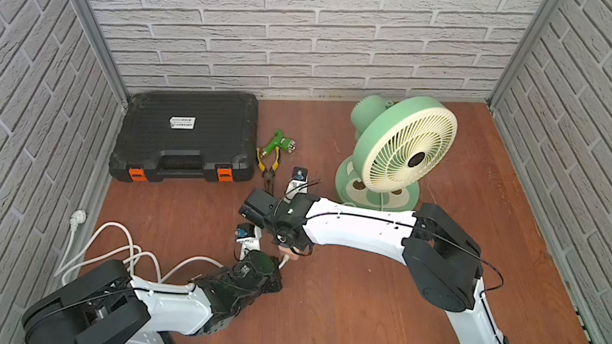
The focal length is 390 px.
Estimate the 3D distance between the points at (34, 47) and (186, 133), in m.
0.396
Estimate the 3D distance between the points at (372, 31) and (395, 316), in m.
0.724
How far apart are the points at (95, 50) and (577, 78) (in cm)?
123.1
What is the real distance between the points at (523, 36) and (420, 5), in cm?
31.3
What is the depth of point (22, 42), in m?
0.796
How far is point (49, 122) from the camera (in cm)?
88.4
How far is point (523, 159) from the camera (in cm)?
112.2
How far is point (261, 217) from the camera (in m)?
0.708
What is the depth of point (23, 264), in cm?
81.0
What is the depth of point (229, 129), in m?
1.061
